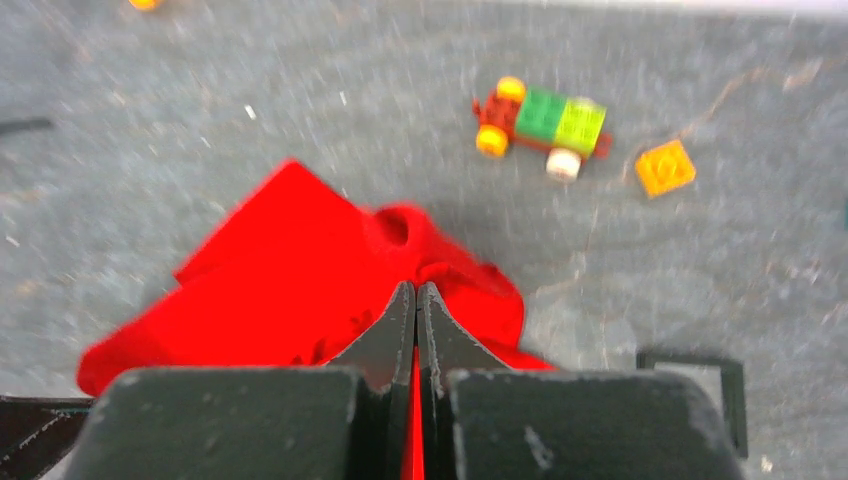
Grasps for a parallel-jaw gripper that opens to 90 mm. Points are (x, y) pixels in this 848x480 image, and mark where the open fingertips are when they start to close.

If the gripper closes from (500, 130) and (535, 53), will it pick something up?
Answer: No

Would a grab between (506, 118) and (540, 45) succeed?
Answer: No

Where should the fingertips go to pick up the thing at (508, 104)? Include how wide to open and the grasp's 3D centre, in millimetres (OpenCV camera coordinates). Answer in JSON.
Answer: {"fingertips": [[521, 167], [552, 89]], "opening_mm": 76, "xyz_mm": [99, -97, 369]}

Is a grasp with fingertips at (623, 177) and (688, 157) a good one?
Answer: Yes

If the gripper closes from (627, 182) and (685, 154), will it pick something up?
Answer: Yes

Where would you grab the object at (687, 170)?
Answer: [[624, 211], [679, 129]]

